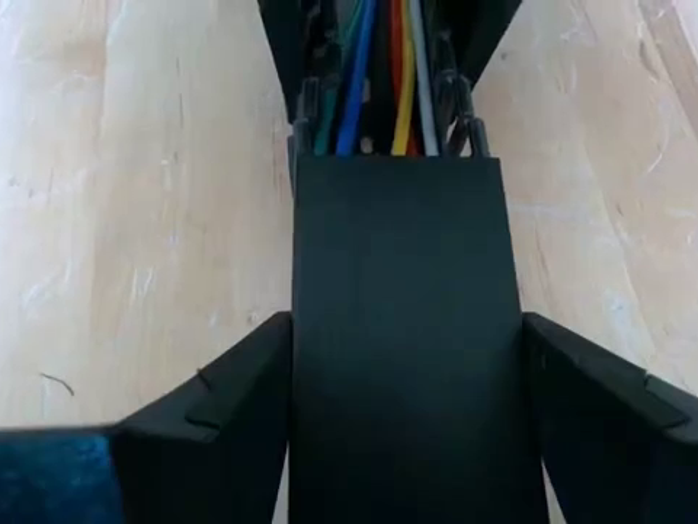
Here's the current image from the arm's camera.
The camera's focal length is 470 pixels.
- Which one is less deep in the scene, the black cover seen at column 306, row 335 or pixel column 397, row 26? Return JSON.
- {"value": "black cover seen at column 306, row 335"}
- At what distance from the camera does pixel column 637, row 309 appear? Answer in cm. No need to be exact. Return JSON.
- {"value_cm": 15}
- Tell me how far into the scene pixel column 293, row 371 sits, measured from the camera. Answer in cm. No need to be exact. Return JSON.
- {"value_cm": 9}
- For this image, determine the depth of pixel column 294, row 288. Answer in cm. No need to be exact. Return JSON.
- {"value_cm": 10}
